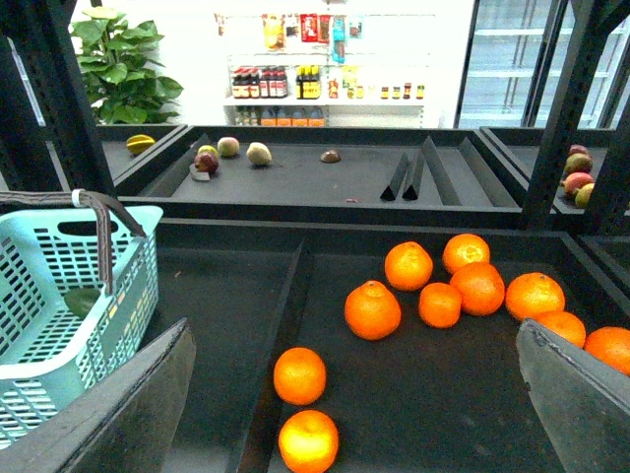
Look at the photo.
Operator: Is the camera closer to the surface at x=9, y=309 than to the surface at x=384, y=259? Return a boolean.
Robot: true
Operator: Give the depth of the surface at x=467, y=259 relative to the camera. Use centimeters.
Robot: Along the camera's viewing axis, the surface at x=467, y=259 is 76.6 cm out.
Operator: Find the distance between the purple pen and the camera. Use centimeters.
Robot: I don't see the purple pen anywhere in the frame.
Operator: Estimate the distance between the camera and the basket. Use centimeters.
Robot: Relative to the camera, the basket sits at a depth of 74.8 cm.
